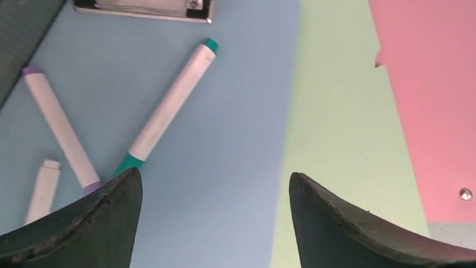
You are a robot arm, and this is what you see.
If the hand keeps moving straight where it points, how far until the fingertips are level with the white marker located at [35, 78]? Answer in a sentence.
The remaining forward travel before the fingers are even with the white marker located at [35, 78] is 10.1 centimeters.
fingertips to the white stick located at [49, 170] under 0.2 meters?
yep
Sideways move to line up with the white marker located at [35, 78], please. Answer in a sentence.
The lateral shift required before the jaws line up with the white marker located at [35, 78] is 12.2 centimeters to the left.
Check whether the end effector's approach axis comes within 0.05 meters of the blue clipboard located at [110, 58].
nope
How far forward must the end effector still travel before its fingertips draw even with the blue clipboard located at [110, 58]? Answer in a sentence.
The gripper's remaining advance to be level with the blue clipboard located at [110, 58] is 11.7 centimeters.
